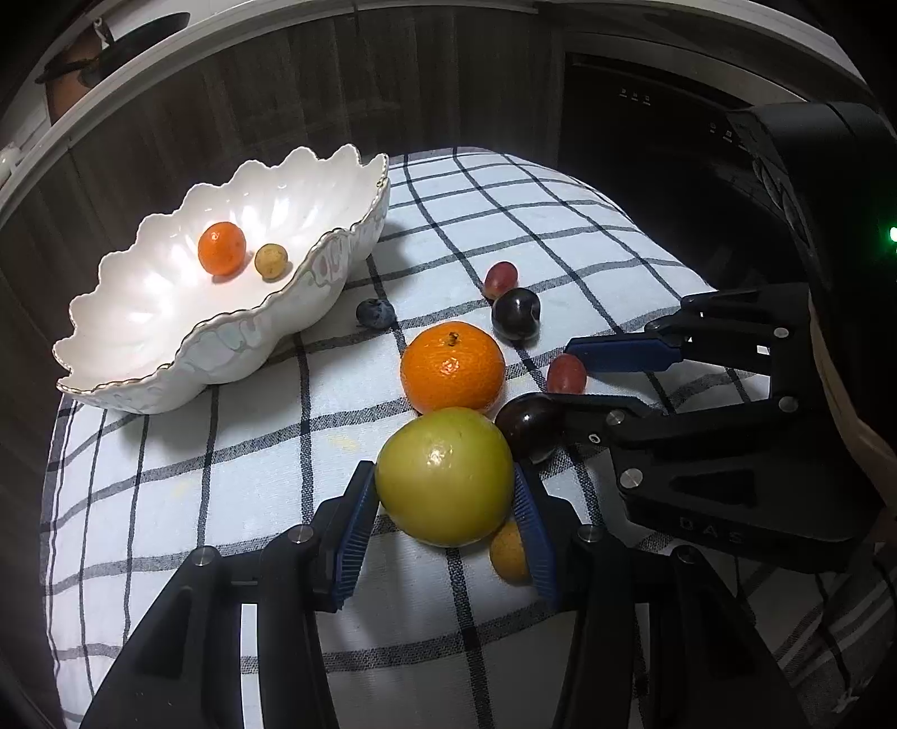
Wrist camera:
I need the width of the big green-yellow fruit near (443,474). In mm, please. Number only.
44
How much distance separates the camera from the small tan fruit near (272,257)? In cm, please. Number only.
21.0
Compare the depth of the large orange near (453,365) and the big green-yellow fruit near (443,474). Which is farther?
large orange
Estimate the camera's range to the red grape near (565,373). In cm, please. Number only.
15.1
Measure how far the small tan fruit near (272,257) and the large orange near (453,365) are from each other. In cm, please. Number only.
16.7
